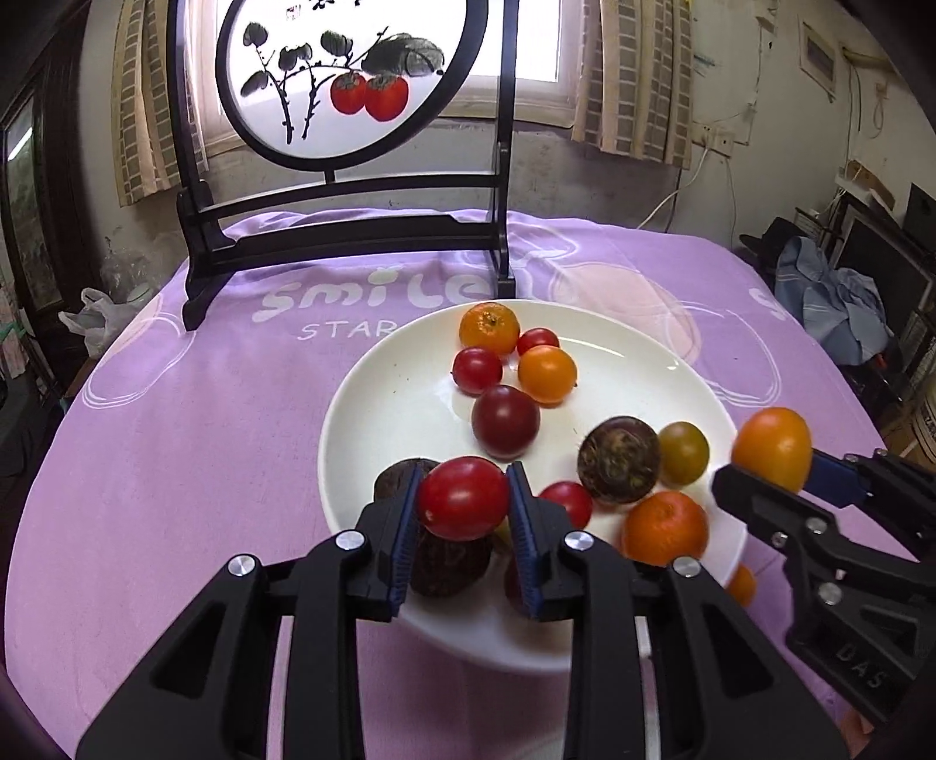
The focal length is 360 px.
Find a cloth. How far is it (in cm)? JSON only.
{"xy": [180, 463], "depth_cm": 19.1}
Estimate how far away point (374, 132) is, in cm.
25.5
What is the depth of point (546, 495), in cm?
16.3
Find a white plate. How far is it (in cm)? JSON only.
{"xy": [398, 407], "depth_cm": 23.1}
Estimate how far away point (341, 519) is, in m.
0.15
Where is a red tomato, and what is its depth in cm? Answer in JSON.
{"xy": [463, 500], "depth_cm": 10.0}
